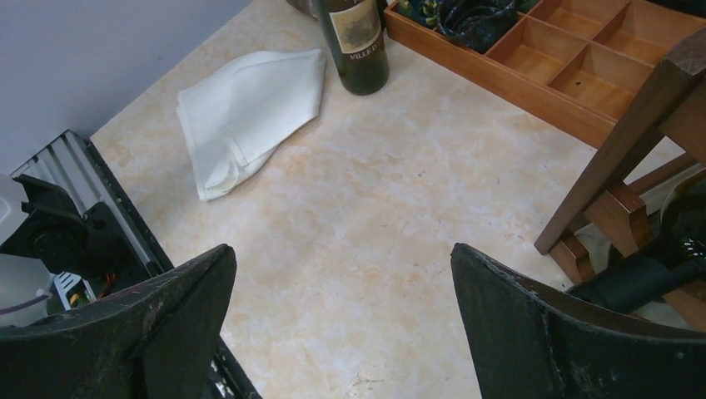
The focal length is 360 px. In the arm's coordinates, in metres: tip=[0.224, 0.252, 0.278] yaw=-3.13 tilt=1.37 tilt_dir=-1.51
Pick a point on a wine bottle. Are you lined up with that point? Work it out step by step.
Wine bottle: at (349, 18)
Going straight down, the gripper lands at: (402, 338)
Offset right in the picture ~ -0.024 m
Offset up in the picture ~ 0.321 m
Picture right, in the arm's axes = (cos(yaw), sin(yaw)) = (cos(-3.13), sin(-3.13)) = (-1.000, -0.012)
Picture up, in the arm's axes = (-sin(yaw), cos(yaw)) = (0.012, -1.000)
Move = offset right * picture right + offset up * picture up = -0.024 * (-1.000, -0.012) + 0.321 * (0.012, -1.000) = (0.028, -0.321) m
New position = tip + move = (0.224, 0.252) + (0.028, -0.321) = (0.252, -0.069) m
Length of the move = sqrt(0.028**2 + (-0.321)**2) = 0.322 m
Lined up (within 0.02 m)? 0.322 >= 0.02, so no
